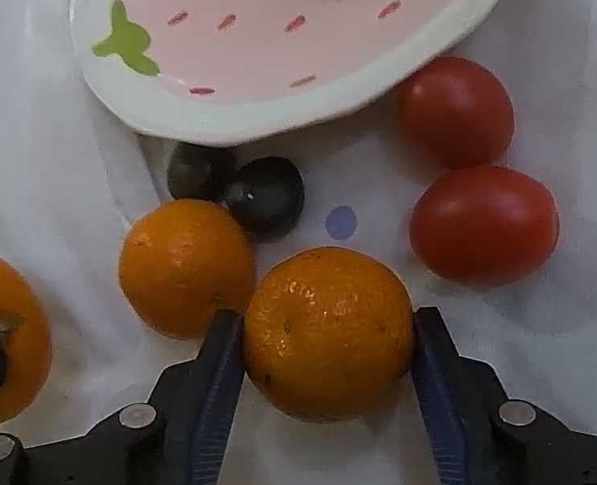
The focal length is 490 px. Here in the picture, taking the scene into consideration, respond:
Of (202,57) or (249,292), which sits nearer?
(249,292)

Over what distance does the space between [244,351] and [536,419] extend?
0.223 feet

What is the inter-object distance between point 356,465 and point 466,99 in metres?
0.106

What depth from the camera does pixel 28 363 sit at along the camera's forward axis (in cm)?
13.9

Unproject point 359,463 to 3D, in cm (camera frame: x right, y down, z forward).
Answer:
(1.7, 6.5, 13.4)

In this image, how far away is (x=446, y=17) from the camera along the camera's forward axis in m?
0.115

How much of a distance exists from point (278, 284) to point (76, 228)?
121 mm

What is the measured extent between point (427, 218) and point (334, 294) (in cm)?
3.2

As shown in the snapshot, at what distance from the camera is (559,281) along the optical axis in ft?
0.369

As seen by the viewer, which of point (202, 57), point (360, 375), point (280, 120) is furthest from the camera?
point (202, 57)

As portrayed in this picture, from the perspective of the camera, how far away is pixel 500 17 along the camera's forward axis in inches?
4.82

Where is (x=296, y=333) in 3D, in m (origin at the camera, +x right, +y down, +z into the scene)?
(-0.001, 0.020, 0.106)

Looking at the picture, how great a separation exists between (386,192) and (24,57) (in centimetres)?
20.6

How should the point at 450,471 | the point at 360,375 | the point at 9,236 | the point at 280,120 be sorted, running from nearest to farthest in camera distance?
the point at 450,471 → the point at 360,375 → the point at 280,120 → the point at 9,236

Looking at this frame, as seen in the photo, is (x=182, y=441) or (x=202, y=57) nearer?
(x=182, y=441)

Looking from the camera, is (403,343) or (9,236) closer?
(403,343)

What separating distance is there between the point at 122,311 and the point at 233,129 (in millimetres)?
87

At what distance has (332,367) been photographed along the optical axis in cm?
10.3

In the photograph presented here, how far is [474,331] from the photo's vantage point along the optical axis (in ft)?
0.407

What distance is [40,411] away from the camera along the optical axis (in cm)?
19.5

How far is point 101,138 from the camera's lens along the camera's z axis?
0.193 meters

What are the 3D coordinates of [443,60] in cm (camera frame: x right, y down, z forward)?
(3.7, -4.7, 11.7)

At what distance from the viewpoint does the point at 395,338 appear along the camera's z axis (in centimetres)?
10.6
